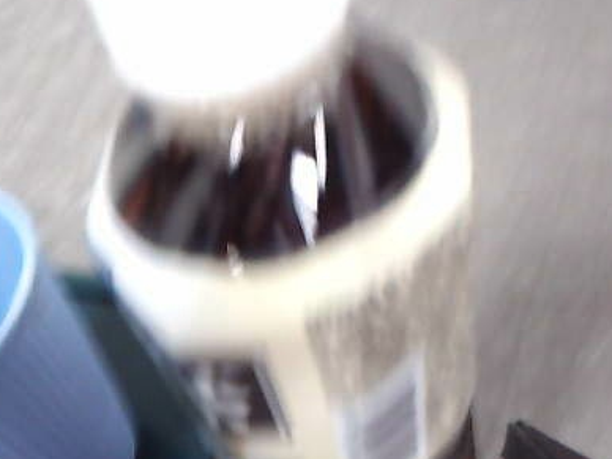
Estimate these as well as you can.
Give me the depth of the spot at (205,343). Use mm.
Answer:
91mm
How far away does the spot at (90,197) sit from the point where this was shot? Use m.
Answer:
0.360m
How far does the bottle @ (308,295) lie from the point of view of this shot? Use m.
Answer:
0.090m
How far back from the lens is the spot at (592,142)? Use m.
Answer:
0.323m
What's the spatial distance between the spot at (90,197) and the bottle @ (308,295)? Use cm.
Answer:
29.3cm
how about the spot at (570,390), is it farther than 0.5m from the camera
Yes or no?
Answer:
no
